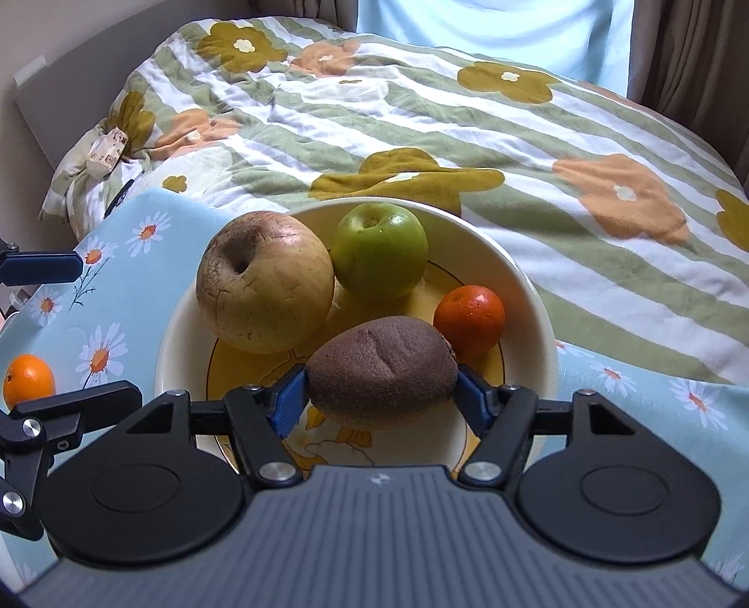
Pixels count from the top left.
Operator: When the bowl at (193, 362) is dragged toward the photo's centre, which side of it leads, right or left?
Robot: Right.
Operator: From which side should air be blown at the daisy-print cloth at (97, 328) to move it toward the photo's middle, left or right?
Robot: Left.
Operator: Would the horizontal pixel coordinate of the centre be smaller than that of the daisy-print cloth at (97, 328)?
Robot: No.
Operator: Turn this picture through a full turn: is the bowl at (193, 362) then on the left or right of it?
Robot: Left.
